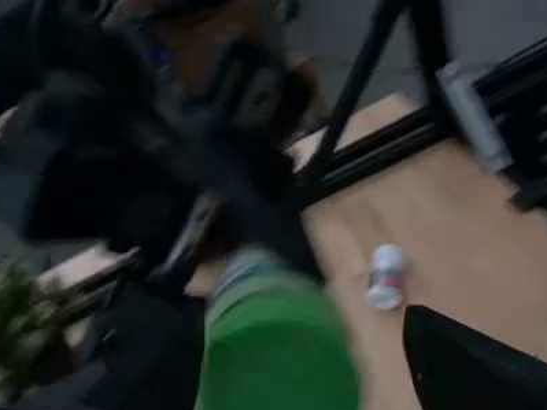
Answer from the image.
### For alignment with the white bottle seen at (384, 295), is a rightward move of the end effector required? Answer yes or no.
Yes.

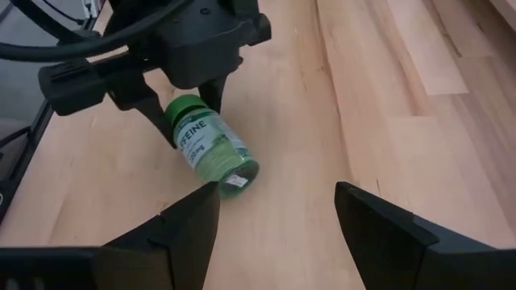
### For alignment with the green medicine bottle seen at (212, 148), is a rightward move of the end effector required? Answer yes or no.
No.

